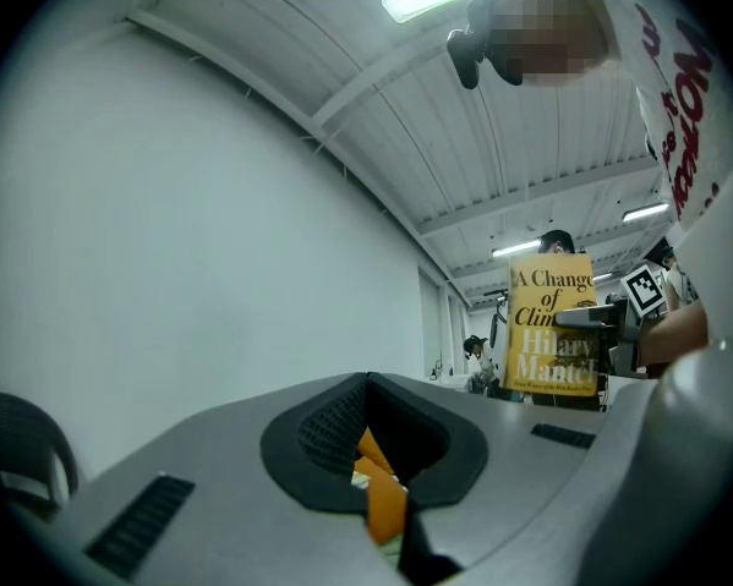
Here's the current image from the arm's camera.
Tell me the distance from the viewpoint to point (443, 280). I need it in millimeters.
3715 mm.
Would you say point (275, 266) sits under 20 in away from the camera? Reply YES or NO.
NO.
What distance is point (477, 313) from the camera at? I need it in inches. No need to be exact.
199 in.
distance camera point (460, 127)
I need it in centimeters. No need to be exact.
118 cm.
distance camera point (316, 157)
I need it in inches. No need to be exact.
52 in.
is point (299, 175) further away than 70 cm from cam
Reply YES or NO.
YES.
